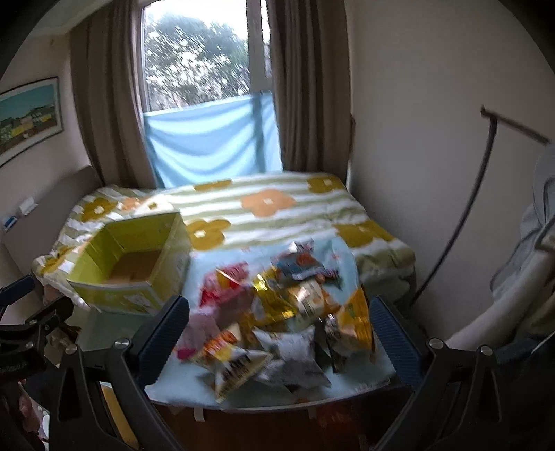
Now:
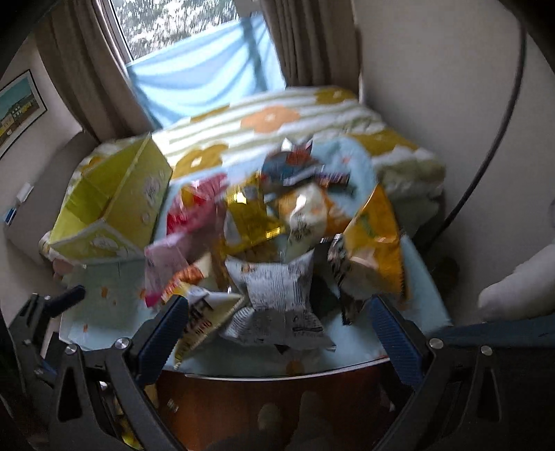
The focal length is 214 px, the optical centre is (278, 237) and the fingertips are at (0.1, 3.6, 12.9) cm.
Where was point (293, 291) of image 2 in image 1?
[307, 350]
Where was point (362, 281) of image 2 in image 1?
[347, 344]
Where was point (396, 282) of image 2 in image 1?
[368, 344]
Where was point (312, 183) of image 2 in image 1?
[313, 279]
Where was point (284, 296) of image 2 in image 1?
[302, 353]
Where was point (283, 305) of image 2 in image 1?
[301, 358]
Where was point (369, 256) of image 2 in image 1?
[352, 329]
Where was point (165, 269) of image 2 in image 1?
[200, 331]
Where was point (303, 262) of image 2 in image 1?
[310, 333]
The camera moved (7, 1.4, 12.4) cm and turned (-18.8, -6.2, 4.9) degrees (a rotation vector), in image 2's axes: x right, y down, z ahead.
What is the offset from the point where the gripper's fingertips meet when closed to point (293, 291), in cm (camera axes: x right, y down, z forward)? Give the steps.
Match in image 1: (307, 350)
Lens distortion: too large to triangulate
Depth by eye ≈ 18.6 cm
Right of the camera = (x - centre x) × depth / focal length = (293 - 278) × 18.6 / 214 = 1.3 cm
Down from the camera = (y - centre y) × depth / focal length = (291 - 237) × 18.6 / 214 = 4.7 cm
From the fingertips = (right, down, depth) - fingertips = (1.3, 4.7, 18.6) - (0.1, 3.6, 12.9) = (1.2, 1.1, 5.7) cm
Between the fingers? no
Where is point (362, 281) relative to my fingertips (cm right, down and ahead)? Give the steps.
Match in image 1: (347, 344)
Lens distortion: too large to triangulate
Depth by eye ≈ 18.9 cm
Right of the camera ≈ 8.1 cm
Down from the camera ≈ 4.2 cm
From the fingertips = (right, down, depth) - fingertips = (8.1, 4.2, 18.9) - (0.1, 3.6, 12.9) = (8.0, 0.6, 6.0) cm
Between the fingers? no
